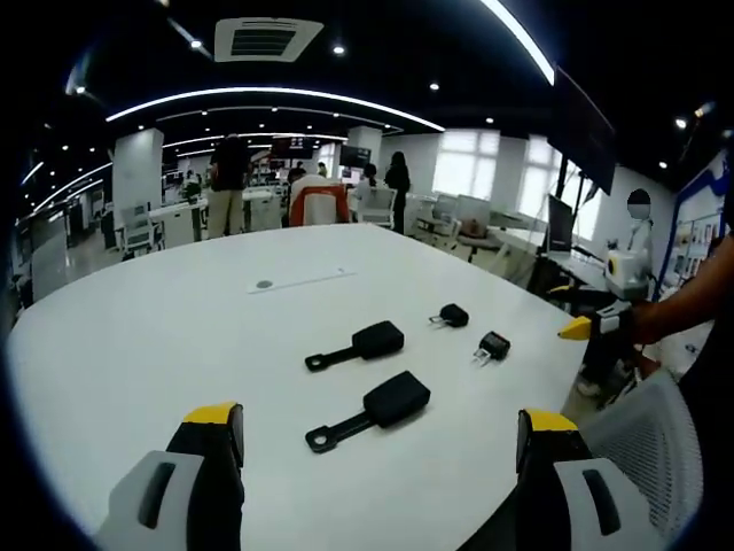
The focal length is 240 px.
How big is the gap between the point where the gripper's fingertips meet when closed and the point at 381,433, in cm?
16.6

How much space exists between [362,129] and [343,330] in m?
6.668

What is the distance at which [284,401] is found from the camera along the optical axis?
0.895 feet

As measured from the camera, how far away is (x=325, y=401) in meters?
0.283

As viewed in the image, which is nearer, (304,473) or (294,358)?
(304,473)

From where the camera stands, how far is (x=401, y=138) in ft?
18.717

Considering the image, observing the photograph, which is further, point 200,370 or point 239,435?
point 200,370

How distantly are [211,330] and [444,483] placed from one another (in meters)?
0.431

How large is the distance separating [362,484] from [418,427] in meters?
0.100

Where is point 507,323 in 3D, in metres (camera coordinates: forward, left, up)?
(0.500, -0.297, -0.059)

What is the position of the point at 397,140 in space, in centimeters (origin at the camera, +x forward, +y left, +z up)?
(585.8, -55.8, 443.4)

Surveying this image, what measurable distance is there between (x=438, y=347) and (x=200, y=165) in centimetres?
694.6

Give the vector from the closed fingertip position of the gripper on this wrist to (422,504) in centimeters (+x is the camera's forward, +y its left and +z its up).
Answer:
(5.6, -4.1, -14.4)

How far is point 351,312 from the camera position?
47.5 cm

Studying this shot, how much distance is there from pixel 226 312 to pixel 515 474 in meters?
0.543

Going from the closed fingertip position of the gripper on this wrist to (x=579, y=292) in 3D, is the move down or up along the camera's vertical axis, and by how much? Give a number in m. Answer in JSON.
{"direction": "up", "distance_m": 0.068}

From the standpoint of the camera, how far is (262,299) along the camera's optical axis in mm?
485

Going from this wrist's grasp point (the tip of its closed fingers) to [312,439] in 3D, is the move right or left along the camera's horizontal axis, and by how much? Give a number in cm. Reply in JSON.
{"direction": "left", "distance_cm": 7.5}

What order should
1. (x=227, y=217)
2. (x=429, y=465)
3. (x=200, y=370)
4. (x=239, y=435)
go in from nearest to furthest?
(x=239, y=435) < (x=429, y=465) < (x=200, y=370) < (x=227, y=217)

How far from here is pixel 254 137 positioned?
4.641m

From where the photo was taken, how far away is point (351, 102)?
389.1 centimetres

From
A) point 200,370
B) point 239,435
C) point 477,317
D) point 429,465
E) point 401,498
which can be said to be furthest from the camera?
point 477,317

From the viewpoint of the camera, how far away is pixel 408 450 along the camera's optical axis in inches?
9.12

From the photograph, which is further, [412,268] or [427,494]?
[412,268]

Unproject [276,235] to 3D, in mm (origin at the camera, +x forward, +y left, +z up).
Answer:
(942, 424, 259)

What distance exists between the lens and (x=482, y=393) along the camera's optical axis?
0.315m

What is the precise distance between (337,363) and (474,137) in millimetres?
5704
